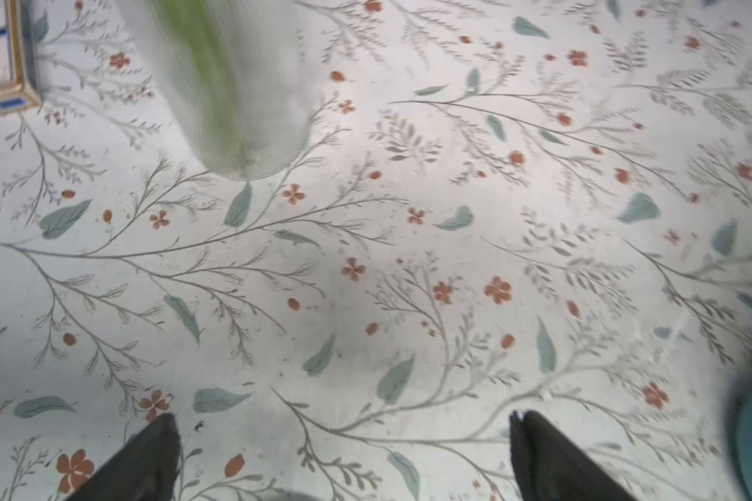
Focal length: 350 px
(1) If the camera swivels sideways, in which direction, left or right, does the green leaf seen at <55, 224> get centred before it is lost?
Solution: left
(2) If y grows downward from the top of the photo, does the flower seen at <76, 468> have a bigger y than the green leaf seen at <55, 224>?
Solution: yes
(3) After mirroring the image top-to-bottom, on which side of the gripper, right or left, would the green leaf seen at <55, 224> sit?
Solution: left
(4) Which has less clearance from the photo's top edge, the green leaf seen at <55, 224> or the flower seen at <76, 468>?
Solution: the green leaf
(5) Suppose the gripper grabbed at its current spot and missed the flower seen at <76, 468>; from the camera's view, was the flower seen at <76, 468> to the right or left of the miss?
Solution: left
